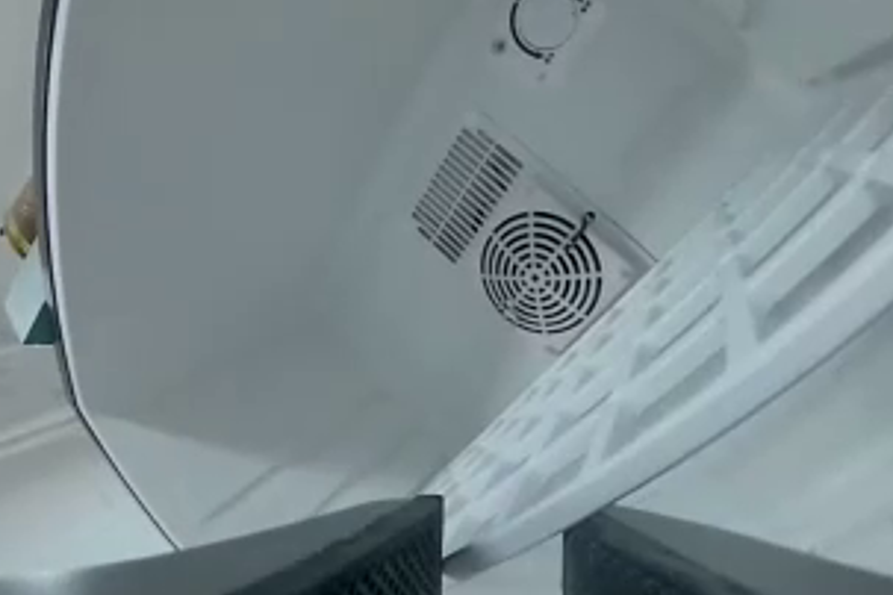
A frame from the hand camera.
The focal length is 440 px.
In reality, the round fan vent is 0.076 m wide.
